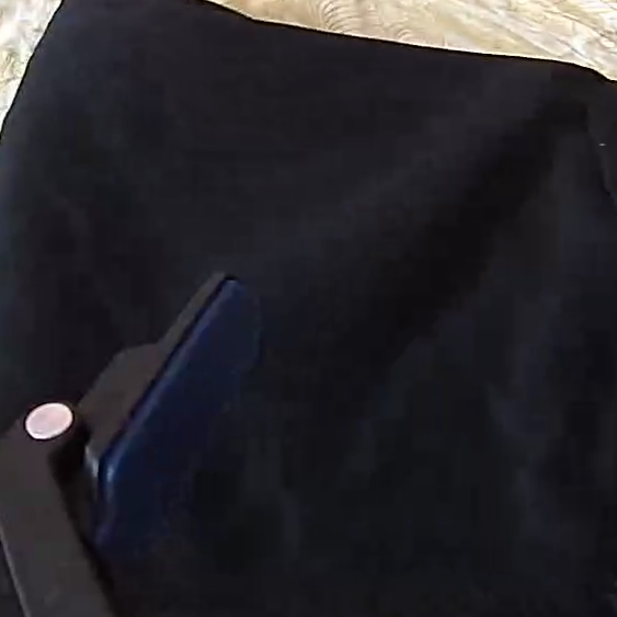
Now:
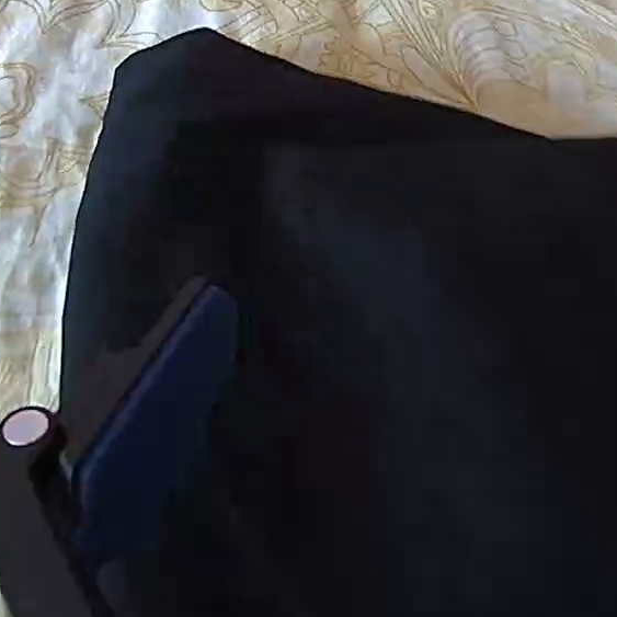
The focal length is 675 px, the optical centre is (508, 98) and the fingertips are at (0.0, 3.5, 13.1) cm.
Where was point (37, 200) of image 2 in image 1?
out of view
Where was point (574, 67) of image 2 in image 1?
[422, 34]
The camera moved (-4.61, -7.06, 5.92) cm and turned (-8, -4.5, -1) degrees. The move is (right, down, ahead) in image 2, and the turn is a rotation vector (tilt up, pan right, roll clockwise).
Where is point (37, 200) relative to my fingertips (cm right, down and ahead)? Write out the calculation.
Same point in image 1: out of view, so can't triangulate
Depth by eye: about 16.7 cm
Right of the camera: about -14.3 cm
Down from the camera: about 3.1 cm
Offset = (right, down, depth) - fingertips = (-14.3, 3.1, 16.7) - (0.0, 3.5, 13.1) = (-14.3, -0.4, 3.6) cm
Between the fingers? no
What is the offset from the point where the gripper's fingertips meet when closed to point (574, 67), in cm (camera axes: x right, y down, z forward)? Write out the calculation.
Same point in image 1: (422, 34)
Lens distortion: small
With the camera's turn undone = (422, 34) rotated by (8, 4.5, 1) degrees = (476, -63)
Parallax in y = -63 - 67 = -130 px
Pixels from centre = -63 - 98 = -161 px
Depth = (focal length * move down - pixels from centre * move ahead) / parallax = (675 * (-7.06) - (-161) * 5.92) / (-130) = (-4765.5 - (-953.12)) / (-130) = -3812.38 / (-130) = 29.3 cm
Right of the camera = (x - centre x) * depth / focal length = (574 - 508) * 29.3 / 675 = 2.9 cm
Down from the camera = (y - centre y) * depth / focal length = (67 - 98) * 29.3 / 675 = -1.3 cm
Offset = (right, down, depth) - fingertips = (2.9, -1.3, 29.3) - (0.0, 3.5, 13.1) = (2.9, -4.8, 16.2) cm
Between the fingers? no
